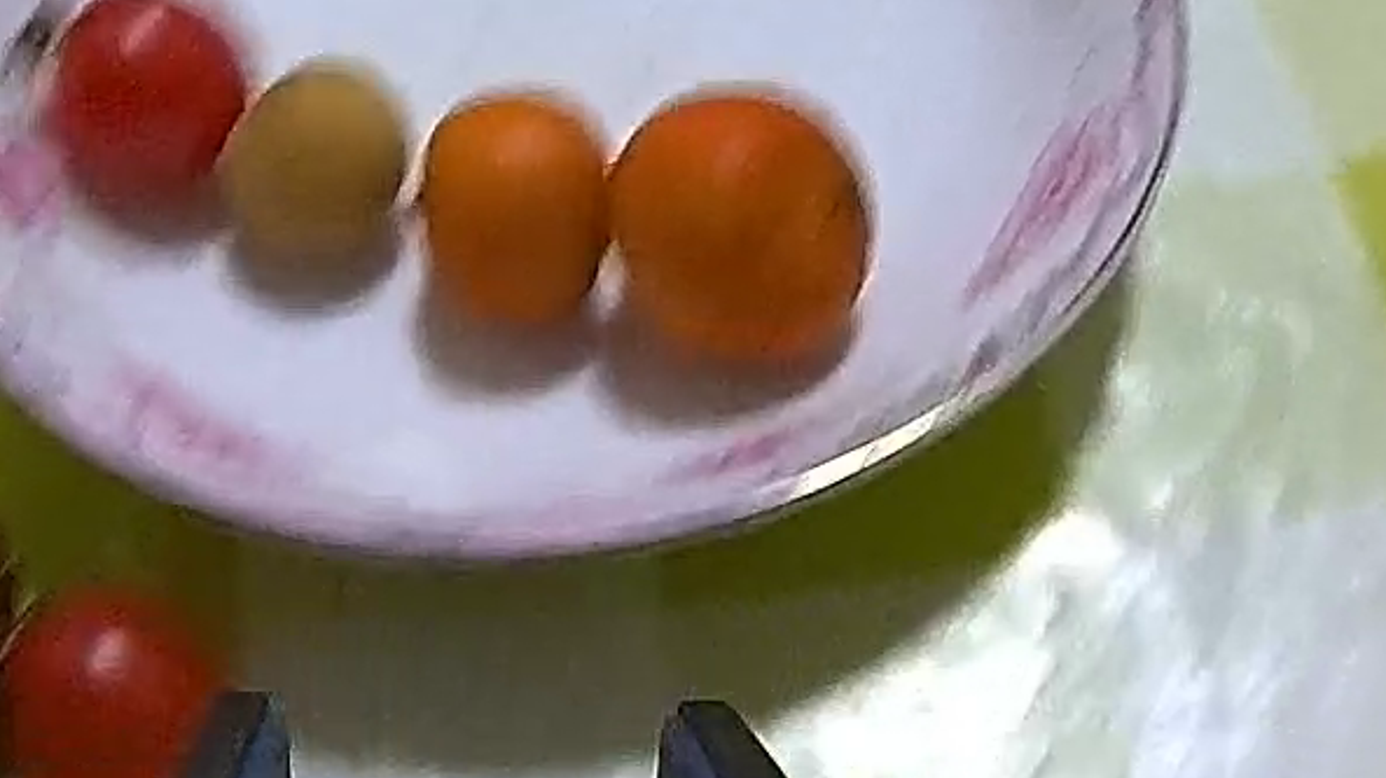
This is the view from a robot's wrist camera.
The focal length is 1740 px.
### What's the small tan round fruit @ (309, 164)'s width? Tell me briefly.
The small tan round fruit @ (309, 164) is approximately 1.0 inches in width.

